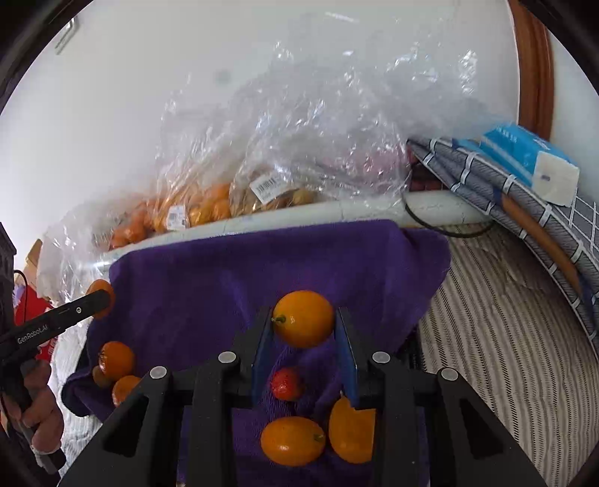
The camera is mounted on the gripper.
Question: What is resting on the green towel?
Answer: The towel is purple, with fruit on it.

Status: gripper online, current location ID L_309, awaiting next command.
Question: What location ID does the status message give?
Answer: L_309

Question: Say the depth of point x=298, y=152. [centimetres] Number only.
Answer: 23.3

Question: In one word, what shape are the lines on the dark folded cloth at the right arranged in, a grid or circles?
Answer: Grid

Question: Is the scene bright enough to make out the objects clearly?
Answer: Yes, the scene is well lit and the main objects are easy to make out.

